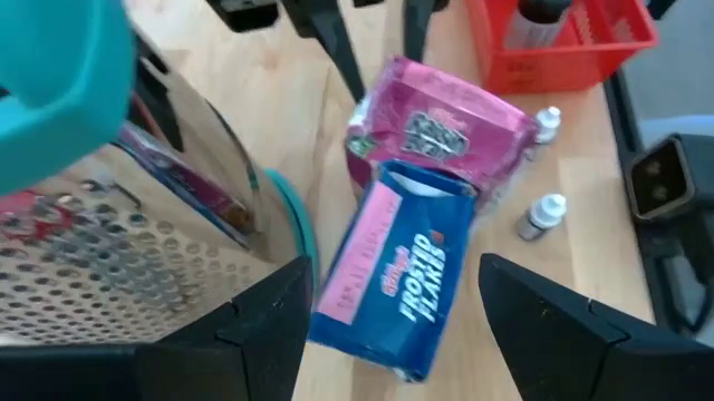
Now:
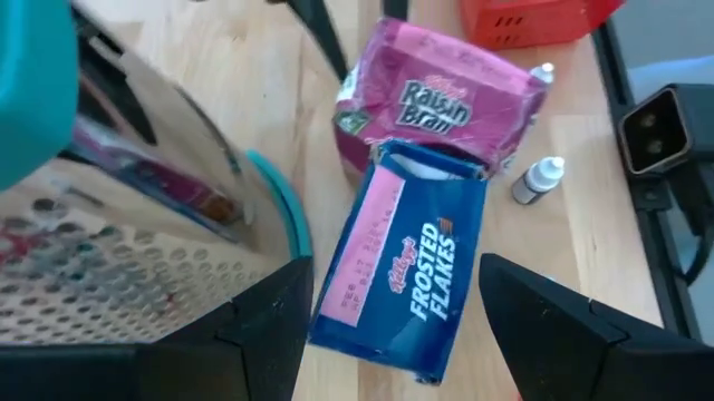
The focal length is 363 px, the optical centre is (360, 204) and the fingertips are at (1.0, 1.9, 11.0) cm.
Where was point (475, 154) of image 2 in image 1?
[469, 180]
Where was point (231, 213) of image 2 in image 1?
[247, 222]
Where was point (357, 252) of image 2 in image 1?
[355, 258]
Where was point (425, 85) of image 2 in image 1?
[429, 116]
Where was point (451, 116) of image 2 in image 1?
[451, 146]
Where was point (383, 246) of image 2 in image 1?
[379, 254]
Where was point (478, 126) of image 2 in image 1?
[474, 156]
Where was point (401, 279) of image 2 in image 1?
[394, 283]
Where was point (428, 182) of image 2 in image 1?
[423, 198]
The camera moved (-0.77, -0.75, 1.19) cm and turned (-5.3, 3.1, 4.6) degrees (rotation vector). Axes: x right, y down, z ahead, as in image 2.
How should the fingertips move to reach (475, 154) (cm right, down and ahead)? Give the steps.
Same point in image 1: (469, 180)
Lens distortion: small
With the camera's turn undone = (469, 180) rotated by (5.3, -3.1, -4.6) degrees = (445, 139)
Parallax in x = 445 - 475 = -30 px
Pixels from centre = 445 - 360 = 85 px
Depth = (focal length × move right - pixels from centre × move ahead) / parallax = (363 × (-0.77) - 85 × 1.19) / (-30) = (-279.51 - 101.15) / (-30) = -380.66 / (-30) = 12.7 cm
Right of the camera = (x - centre x) × depth / focal length = (475 - 360) × 12.7 / 363 = 4.0 cm
Down from the camera = (y - centre y) × depth / focal length = (154 - 204) × 12.7 / 363 = -1.7 cm
Offset = (right, down, depth) - fingertips = (4.0, -1.7, 12.7) - (1.0, 1.9, 11.0) = (3.0, -3.6, 1.7) cm
Would the fingertips close on that exact spot? no
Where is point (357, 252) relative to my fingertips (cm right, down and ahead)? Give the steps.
Same point in image 1: (355, 258)
Lens distortion: small
With the camera's turn undone = (355, 258) rotated by (5.3, -3.1, -4.6) degrees = (338, 225)
Parallax in y = 225 - 252 = -27 px
Pixels from centre = 225 - 204 = 21 px
Depth = (focal length × move down - pixels from centre × move ahead) / parallax = (363 × (-0.75) - 21 × 1.19) / (-27) = (-272.25 - 24.99) / (-27) = -297.24 / (-27) = 11.0 cm
Right of the camera = (x - centre x) × depth / focal length = (357 - 360) × 11.0 / 363 = -0.1 cm
Down from the camera = (y - centre y) × depth / focal length = (252 - 204) × 11.0 / 363 = 1.5 cm
Offset = (right, down, depth) - fingertips = (-0.1, 1.5, 11.0) - (1.0, 1.9, 11.0) = (-1.1, -0.4, 0.0) cm
Would the fingertips close on that exact spot? yes
